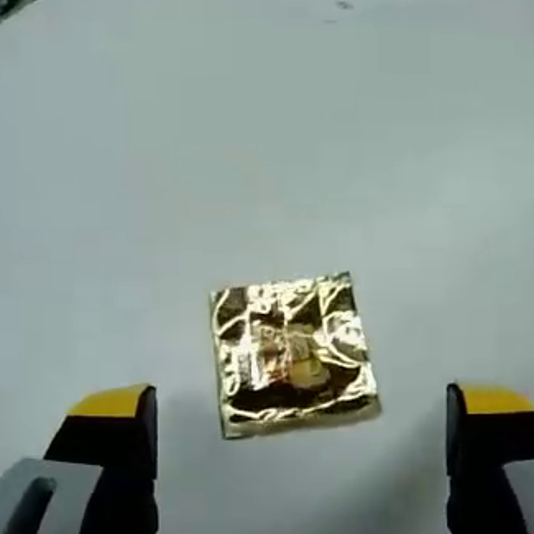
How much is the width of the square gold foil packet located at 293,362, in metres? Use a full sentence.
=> To grasp the square gold foil packet located at 293,362, the gripper must open about 0.062 metres.
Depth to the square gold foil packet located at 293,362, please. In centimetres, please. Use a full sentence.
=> From the viewpoint of this photo, the square gold foil packet located at 293,362 is 13.5 centimetres away.
